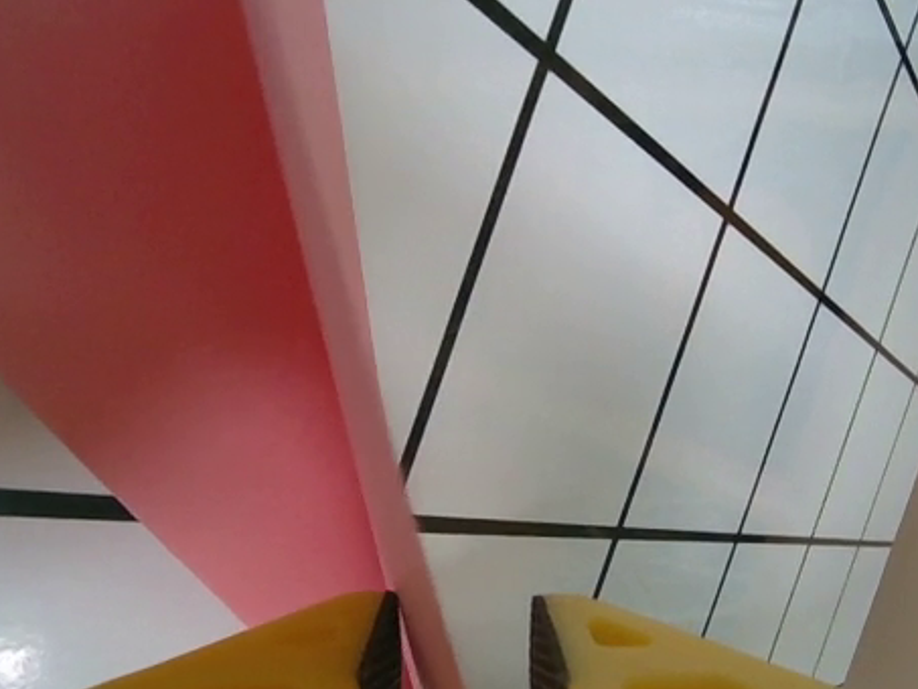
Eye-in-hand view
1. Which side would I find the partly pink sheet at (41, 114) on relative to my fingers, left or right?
Left
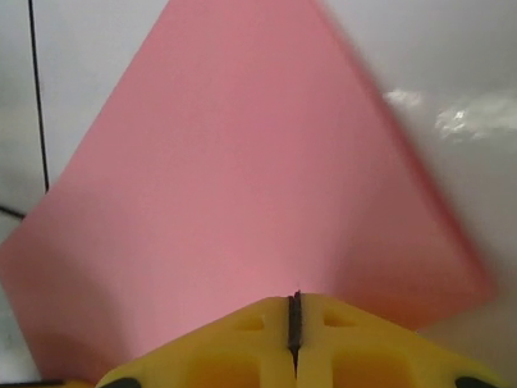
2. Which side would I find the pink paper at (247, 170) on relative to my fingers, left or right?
Left
